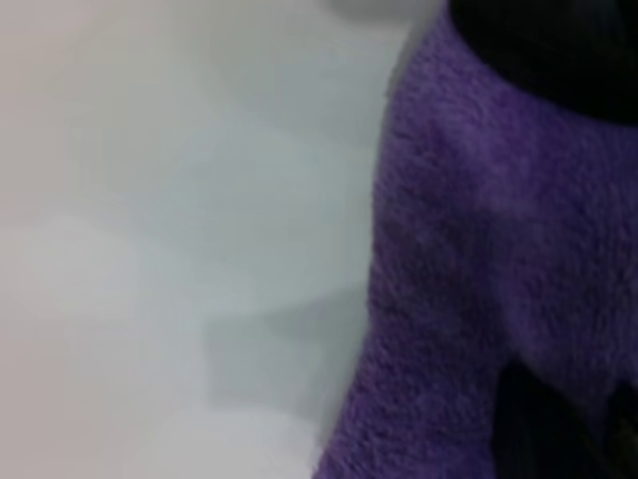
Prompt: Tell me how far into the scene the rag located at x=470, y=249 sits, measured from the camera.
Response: It's roughly 12.2 cm from the lens.

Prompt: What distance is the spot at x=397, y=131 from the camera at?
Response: It's about 11.6 cm away.

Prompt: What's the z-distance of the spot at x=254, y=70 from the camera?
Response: It's roughly 11.1 cm from the lens.

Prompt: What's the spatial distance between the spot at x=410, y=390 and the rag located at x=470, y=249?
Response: It comes to 3.3 cm.

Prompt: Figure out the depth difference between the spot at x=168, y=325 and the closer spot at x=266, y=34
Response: Roughly 2.0 cm farther from the camera.

